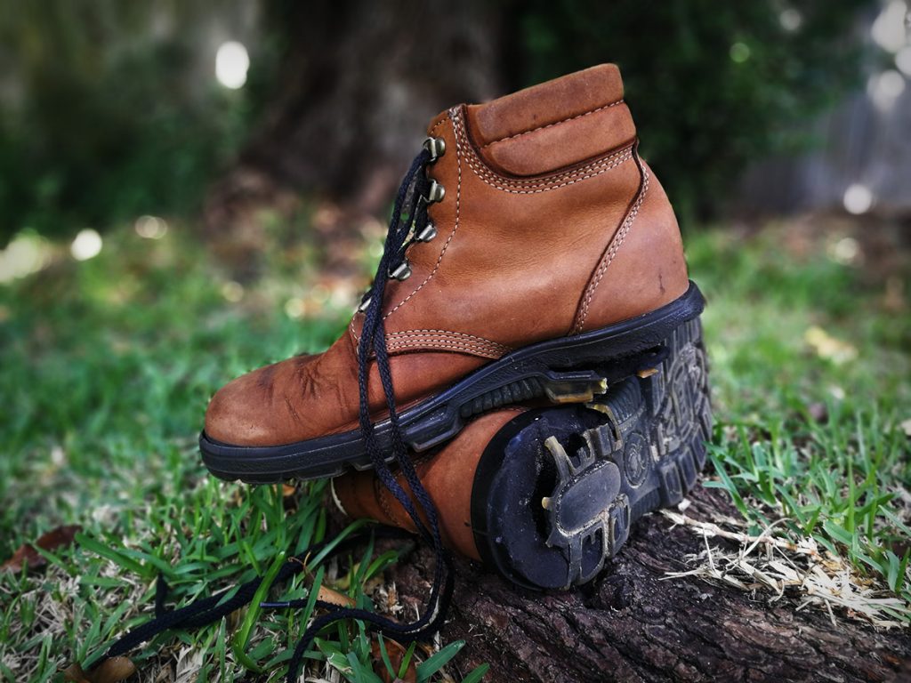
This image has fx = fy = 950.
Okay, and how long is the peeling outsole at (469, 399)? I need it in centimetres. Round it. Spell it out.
Twenty-nine centimetres.
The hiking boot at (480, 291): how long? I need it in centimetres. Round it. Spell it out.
Twenty-nine centimetres.
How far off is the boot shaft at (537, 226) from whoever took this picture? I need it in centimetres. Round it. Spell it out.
Fifty-three centimetres.
